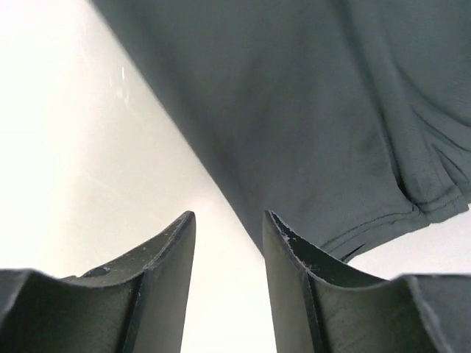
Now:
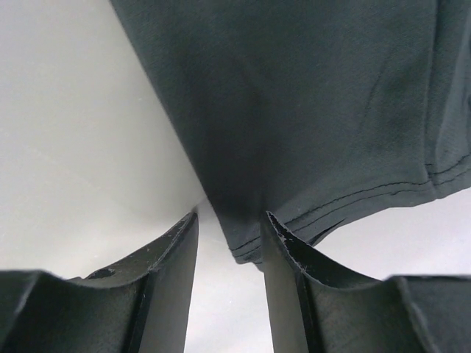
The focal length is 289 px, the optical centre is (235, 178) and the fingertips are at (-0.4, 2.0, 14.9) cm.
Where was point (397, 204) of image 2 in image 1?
[398, 230]
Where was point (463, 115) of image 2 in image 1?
[432, 160]
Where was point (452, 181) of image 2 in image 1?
[445, 207]
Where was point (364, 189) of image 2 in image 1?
[367, 221]
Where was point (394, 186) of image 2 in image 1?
[389, 217]
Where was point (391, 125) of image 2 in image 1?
[371, 173]
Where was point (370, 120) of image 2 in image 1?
[354, 171]
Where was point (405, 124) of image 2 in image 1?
[381, 171]
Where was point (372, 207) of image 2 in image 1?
[380, 234]
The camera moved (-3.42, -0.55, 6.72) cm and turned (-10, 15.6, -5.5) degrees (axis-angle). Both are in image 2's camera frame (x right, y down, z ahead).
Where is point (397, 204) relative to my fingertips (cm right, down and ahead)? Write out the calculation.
Match in image 1: (398, 230)
Lens distortion: small
With the camera's turn undone = (398, 230) rotated by (10, -15.6, 5.5) degrees = (302, 186)
Parallax in x = 302 − 397 = -95 px
Pixels from centre = 302 − 235 = 67 px
Depth = (focal length × move right − pixels from centre × move ahead) ÷ parallax = (289 × (-3.42) − 67 × 6.72) ÷ (-95) = (-988.38 − 450.24) ÷ (-95) = -1438.62 ÷ (-95) = 15.1 cm
Right of the camera = (x − centre x) × depth ÷ focal length = (397 − 235) × 15.1 ÷ 289 = 8.5 cm
Down from the camera = (y − centre y) × depth ÷ focal length = (204 − 178) × 15.1 ÷ 289 = 1.4 cm
From the fingertips = (right, down, depth) − fingertips = (8.5, 1.4, 15.1) − (-0.4, 2.0, 14.9) = (8.9, -0.6, 0.2) cm
Would the fingertips close on that exact spot? no
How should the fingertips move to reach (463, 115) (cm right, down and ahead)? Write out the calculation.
Match in image 1: (432, 160)
Lens distortion: small
With the camera's turn undone = (432, 160) rotated by (10, -15.6, 5.5) degrees = (338, 127)
Parallax in x = 338 − 463 = -125 px
Pixels from centre = 338 − 235 = 103 px
Depth = (focal length × move right − pixels from centre × move ahead) ÷ parallax = (289 × (-3.42) − 103 × 6.72) ÷ (-125) = (-988.38 − 692.16) ÷ (-125) = -1680.54 ÷ (-125) = 13.4 cm
Right of the camera ≈ 10.7 cm
Down from the camera ≈ -3.0 cm
From the fingertips = (right, down, depth) − fingertips = (10.7, -3.0, 13.4) − (-0.4, 2.0, 14.9) = (11.1, -5.0, -1.5) cm
Would the fingertips close on that exact spot? no
